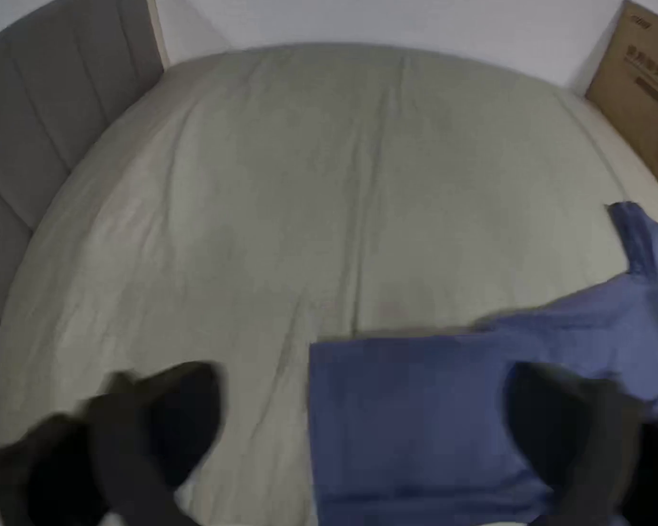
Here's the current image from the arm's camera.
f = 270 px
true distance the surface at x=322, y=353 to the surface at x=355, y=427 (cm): 6.1
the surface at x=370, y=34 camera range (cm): 57.8
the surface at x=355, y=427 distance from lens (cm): 17.2
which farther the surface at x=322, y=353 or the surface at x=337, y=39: surface at x=337, y=39
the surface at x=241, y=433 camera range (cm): 17.2
